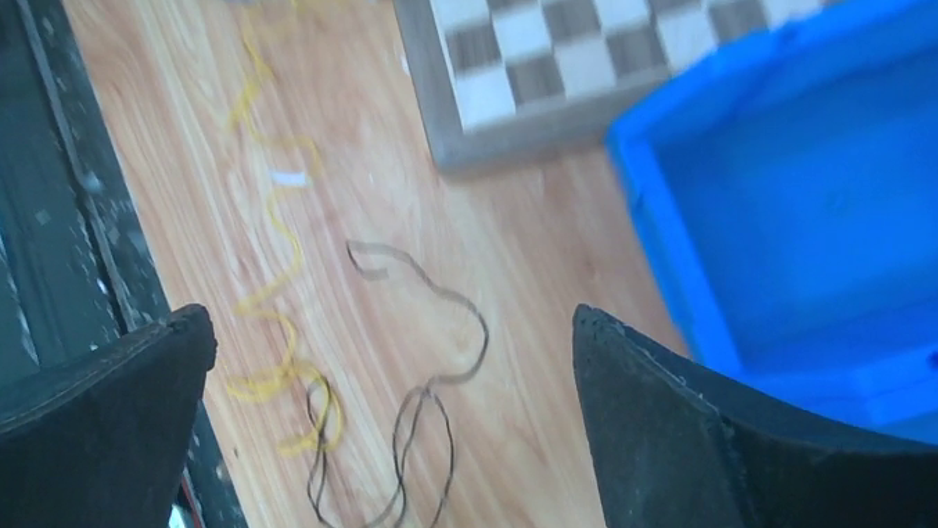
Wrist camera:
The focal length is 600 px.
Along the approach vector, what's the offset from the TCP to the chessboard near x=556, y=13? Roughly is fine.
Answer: About 25 cm.
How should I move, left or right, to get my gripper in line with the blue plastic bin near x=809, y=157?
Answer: Right.
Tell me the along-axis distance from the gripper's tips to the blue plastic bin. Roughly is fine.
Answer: About 18 cm.
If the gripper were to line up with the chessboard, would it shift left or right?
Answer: Right.
